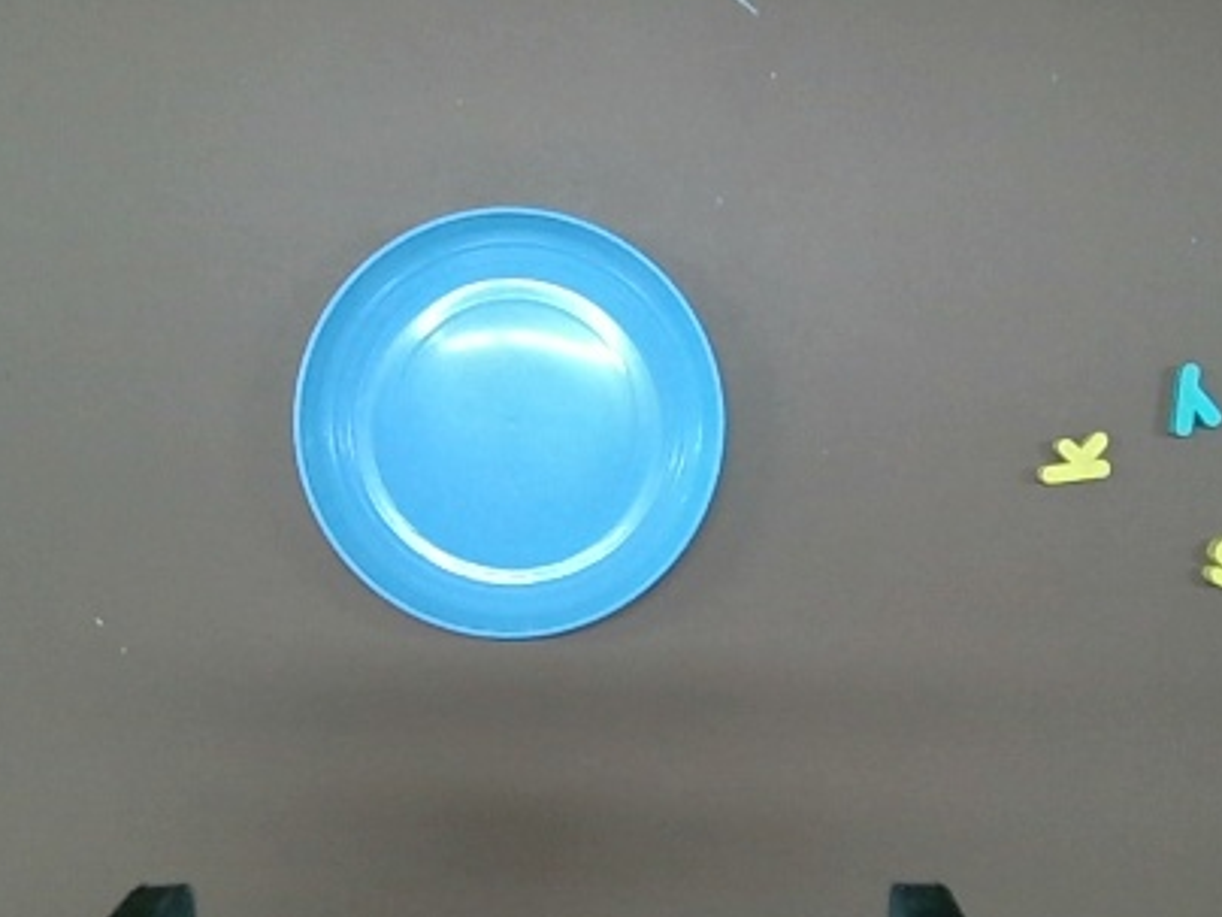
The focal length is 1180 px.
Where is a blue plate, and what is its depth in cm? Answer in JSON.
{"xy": [506, 391], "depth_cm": 55.7}
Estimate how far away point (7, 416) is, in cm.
56.0
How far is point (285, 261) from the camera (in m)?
0.559
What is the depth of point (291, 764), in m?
0.568
